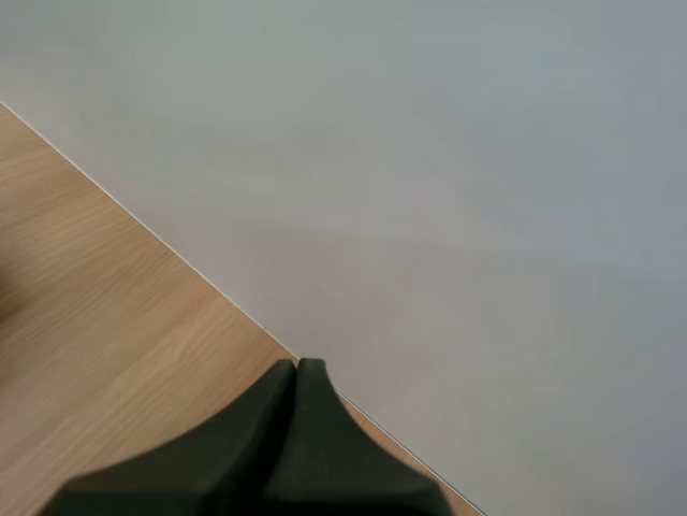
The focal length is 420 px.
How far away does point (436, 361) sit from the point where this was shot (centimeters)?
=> 33.4 cm
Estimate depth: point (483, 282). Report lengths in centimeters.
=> 26.7 cm
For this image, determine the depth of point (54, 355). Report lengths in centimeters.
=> 36.6 cm
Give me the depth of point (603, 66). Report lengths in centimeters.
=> 17.2 cm
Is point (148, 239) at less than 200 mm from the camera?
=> no
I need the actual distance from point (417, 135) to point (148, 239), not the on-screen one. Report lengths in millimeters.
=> 353 mm
